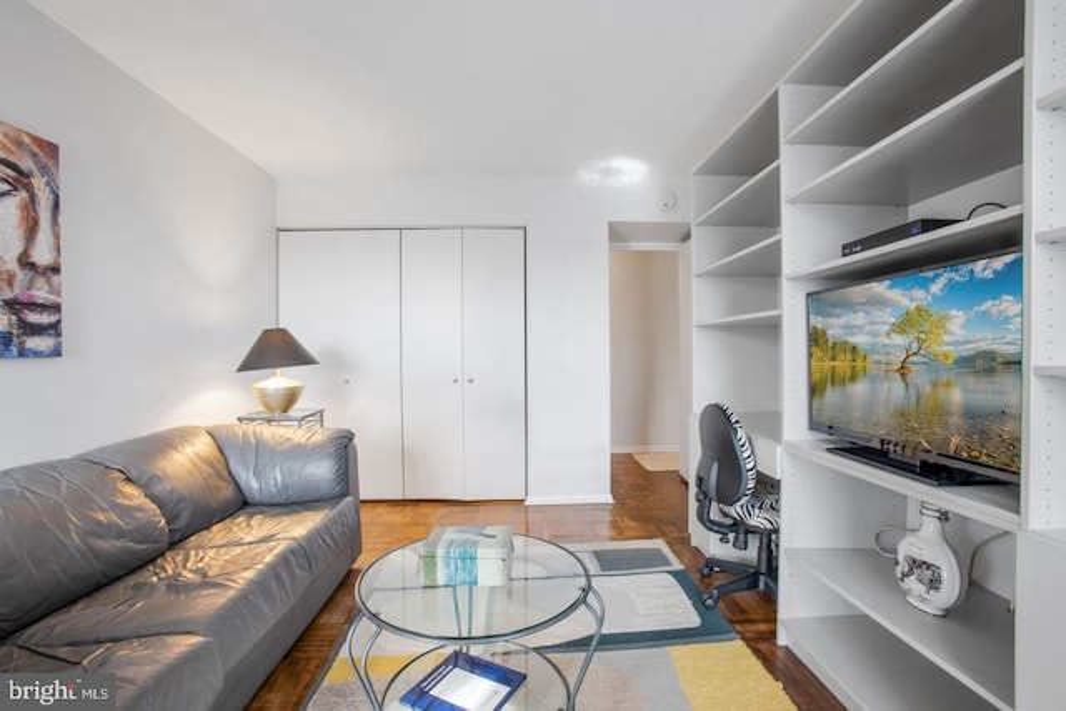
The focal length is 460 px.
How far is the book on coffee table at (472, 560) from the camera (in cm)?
144.7
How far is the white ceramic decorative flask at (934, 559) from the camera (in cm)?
141.2
